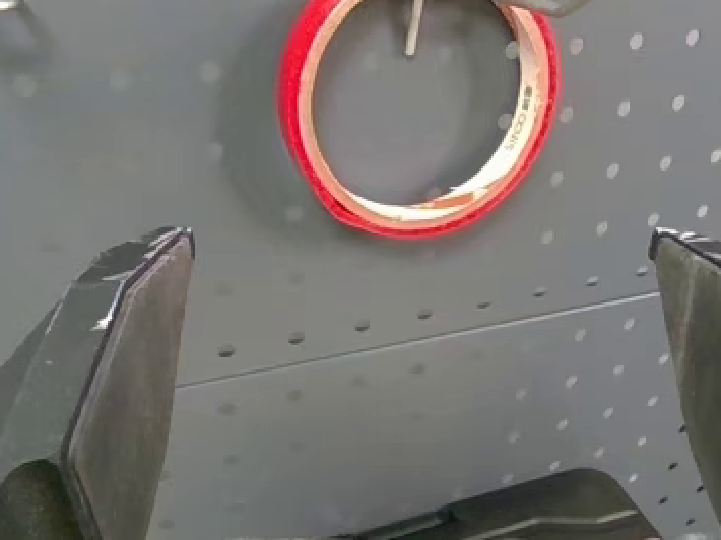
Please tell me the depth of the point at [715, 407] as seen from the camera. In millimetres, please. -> 106 millimetres
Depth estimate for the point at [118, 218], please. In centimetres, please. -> 23.4 centimetres
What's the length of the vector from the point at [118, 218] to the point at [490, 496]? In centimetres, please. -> 20.1 centimetres
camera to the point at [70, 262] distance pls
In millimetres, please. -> 235 millimetres
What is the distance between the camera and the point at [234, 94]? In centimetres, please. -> 22.8 centimetres
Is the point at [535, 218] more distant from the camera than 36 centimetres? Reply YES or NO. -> NO
